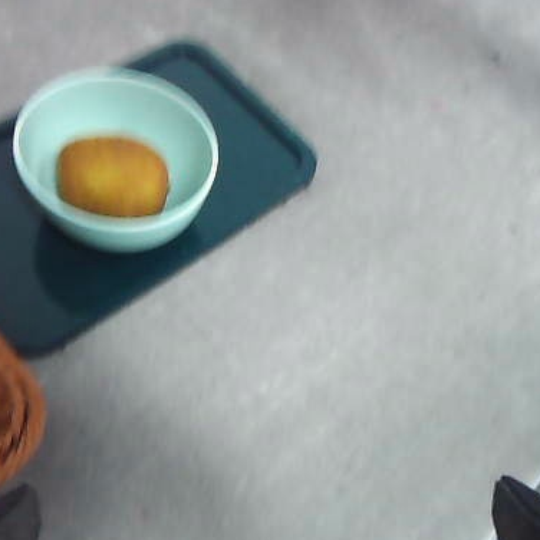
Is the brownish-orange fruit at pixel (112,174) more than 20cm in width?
Nope
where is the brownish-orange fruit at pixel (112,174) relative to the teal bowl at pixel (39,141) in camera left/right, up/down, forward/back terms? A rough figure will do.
5cm right, 2cm down, 1cm back
